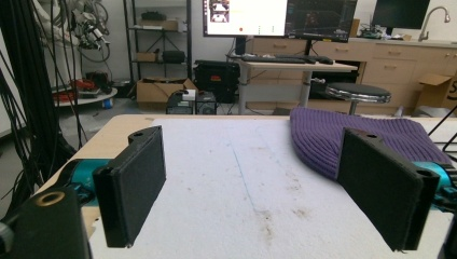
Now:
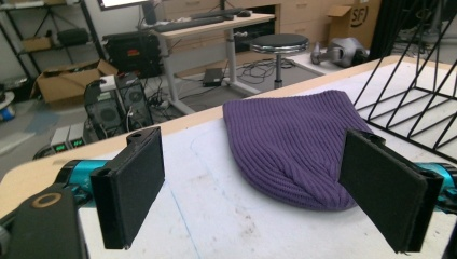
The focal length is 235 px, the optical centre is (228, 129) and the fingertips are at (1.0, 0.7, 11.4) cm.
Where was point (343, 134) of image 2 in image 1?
[408, 148]
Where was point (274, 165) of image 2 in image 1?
[330, 148]
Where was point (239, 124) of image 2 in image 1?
[304, 122]
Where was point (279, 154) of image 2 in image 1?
[336, 142]
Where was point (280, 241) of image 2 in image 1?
[322, 200]
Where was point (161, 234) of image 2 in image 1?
[218, 170]
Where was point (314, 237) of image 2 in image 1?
[353, 208]
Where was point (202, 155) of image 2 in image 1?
[264, 137]
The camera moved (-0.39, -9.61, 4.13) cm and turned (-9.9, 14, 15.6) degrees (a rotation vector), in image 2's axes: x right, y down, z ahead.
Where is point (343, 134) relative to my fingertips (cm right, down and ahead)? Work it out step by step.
Match in image 1: (408, 148)
Lens distortion: small
With the camera's turn undone = (408, 148) rotated by (9.9, -14, -15.6) degrees = (326, 72)
Shift in y = 72 - 134 = -62 px
Pixels from centre = 72 - 129 = -57 px
Depth = (focal length * move down - pixels from centre * move ahead) / shift = (235 * (-9.61) - (-57) * 4.13) / (-62) = (-2258.35 - (-235.41)) / (-62) = -2022.94 / (-62) = 32.6 cm
Right of the camera = (x - centre x) * depth / focal length = (343 - 228) * 32.6 / 235 = 16.0 cm
Down from the camera = (y - centre y) * depth / focal length = (134 - 129) * 32.6 / 235 = 0.7 cm
From the fingertips = (right, down, depth) - fingertips = (16.0, 0.7, 32.6) - (1.0, 0.7, 11.4) = (15.0, 0.0, 21.2) cm
Between the fingers? no
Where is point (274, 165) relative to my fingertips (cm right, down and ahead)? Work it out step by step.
Match in image 1: (330, 148)
Lens distortion: small
With the camera's turn undone = (330, 148) rotated by (9.9, -14, -15.6) degrees = (264, 89)
Shift in y = 89 - 165 = -76 px
Pixels from centre = 89 - 129 = -40 px
Depth = (focal length * move down - pixels from centre * move ahead) / shift = (235 * (-9.61) - (-40) * 4.13) / (-76) = (-2258.35 - (-165.2)) / (-76) = -2093.15 / (-76) = 27.5 cm
Right of the camera = (x - centre x) * depth / focal length = (274 - 228) * 27.5 / 235 = 5.4 cm
Down from the camera = (y - centre y) * depth / focal length = (165 - 129) * 27.5 / 235 = 4.2 cm
From the fingertips = (right, down, depth) - fingertips = (5.4, 4.2, 27.5) - (1.0, 0.7, 11.4) = (4.4, 3.5, 16.1) cm
Between the fingers? no
